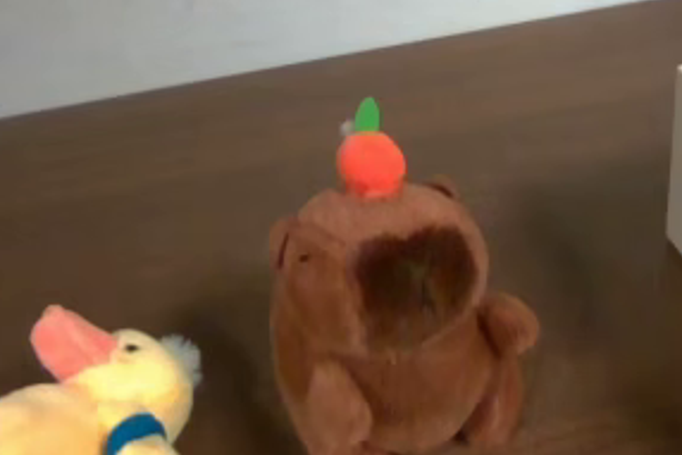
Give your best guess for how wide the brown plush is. Approximately 7.8 centimeters.
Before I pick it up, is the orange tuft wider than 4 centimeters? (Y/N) N.
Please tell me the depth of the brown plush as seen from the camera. Approximately 24.7 centimeters.
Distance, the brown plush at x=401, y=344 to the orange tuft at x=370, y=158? Approximately 6.0 centimeters.
